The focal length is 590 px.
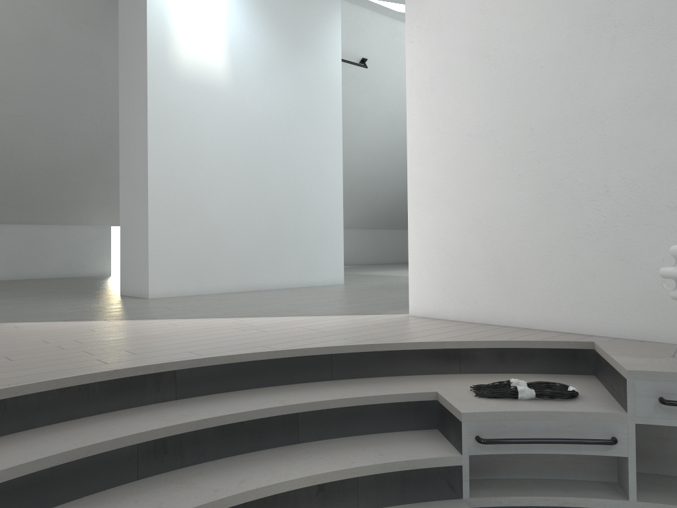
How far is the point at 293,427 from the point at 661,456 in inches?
64.3

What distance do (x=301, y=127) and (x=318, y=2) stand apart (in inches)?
64.8

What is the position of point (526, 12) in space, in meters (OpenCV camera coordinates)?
(1.13, -1.35, 3.52)

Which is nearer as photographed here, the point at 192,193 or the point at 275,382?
the point at 275,382

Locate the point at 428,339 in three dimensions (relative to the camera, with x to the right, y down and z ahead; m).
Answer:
(0.48, 0.55, 3.14)

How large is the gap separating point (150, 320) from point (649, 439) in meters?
3.09

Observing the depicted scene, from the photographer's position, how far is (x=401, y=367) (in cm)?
305

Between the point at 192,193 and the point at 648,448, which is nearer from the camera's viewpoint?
the point at 648,448

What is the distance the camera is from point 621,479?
8.06ft

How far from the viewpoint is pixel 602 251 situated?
126 inches

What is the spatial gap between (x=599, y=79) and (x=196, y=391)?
2651 millimetres

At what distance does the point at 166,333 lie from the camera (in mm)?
3459

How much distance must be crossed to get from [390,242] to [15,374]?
13.7 metres

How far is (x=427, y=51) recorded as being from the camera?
13.4 ft

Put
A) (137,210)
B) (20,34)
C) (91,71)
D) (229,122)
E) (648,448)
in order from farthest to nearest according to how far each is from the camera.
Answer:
1. (91,71)
2. (20,34)
3. (229,122)
4. (137,210)
5. (648,448)

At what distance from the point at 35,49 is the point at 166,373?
6.28 meters

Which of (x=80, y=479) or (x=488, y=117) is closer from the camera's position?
(x=80, y=479)

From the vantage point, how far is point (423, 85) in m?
4.11

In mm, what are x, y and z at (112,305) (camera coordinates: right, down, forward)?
(-1986, 609, 5139)

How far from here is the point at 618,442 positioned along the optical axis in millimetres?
2347

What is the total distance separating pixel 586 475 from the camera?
2542 millimetres

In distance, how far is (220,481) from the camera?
214cm

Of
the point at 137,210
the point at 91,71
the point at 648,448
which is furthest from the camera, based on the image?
the point at 91,71
